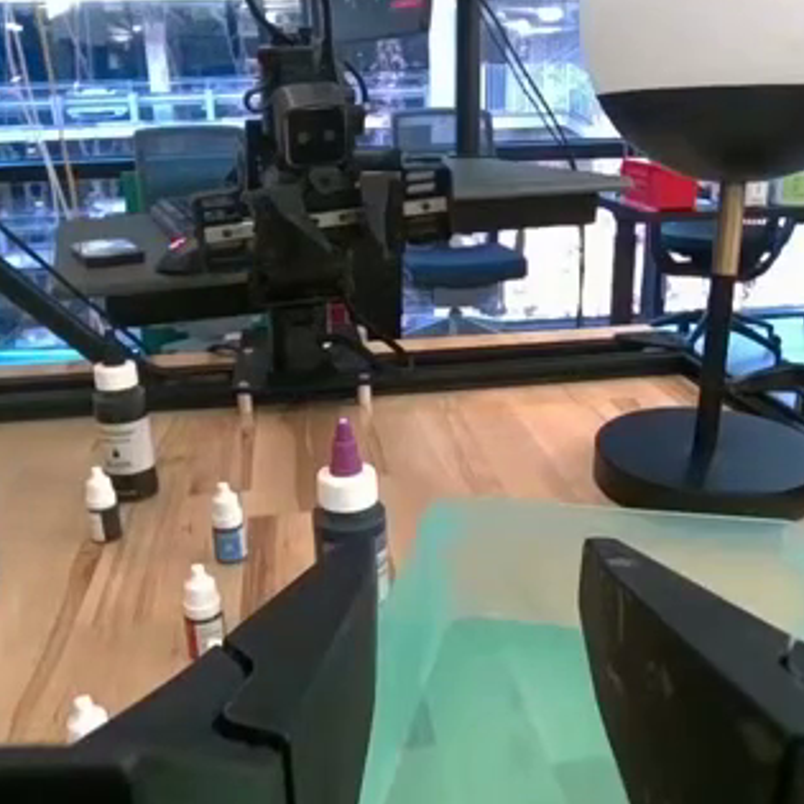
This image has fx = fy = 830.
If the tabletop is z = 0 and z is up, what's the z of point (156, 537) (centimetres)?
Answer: 0.0 centimeters
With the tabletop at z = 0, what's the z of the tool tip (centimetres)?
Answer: 20.4 centimeters
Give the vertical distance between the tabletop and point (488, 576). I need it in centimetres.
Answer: 2.5 centimeters
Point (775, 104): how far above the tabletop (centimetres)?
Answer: 24.8 centimeters
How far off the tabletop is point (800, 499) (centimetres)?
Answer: 1.6 centimeters
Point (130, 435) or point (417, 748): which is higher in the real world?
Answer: point (130, 435)
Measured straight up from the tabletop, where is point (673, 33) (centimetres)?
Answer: 28.4 centimeters
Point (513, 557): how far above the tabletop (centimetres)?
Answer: 3.8 centimeters
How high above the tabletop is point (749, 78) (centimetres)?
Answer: 26.1 centimeters
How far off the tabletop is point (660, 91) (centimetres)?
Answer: 25.5 centimeters
